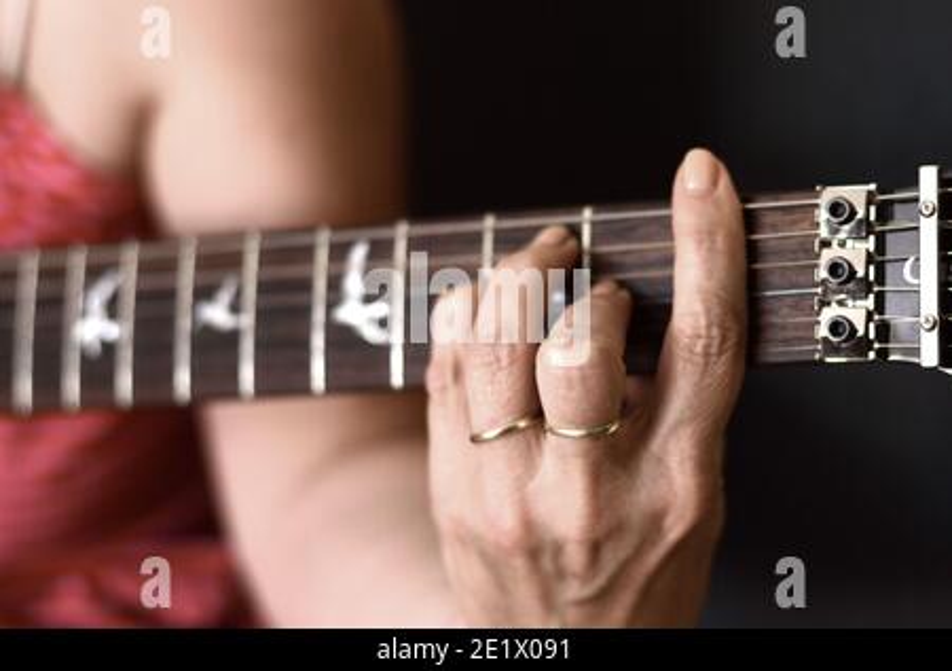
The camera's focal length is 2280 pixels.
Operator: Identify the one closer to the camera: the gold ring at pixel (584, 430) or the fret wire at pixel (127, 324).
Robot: Pretty sure it's the gold ring.
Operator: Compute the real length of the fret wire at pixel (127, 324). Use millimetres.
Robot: I make the fret wire at pixel (127, 324) about 50 millimetres.
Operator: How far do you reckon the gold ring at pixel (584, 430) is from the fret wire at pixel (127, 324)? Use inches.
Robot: It comes to 6.9 inches.
